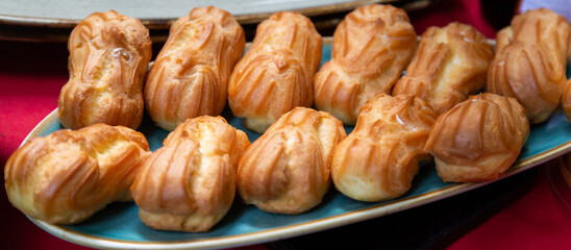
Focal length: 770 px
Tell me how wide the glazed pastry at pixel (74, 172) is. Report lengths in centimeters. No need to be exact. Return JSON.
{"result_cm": 4}
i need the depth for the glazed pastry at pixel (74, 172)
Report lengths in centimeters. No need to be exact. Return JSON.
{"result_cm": 37}
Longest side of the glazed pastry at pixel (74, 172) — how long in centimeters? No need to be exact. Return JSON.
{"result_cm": 7}
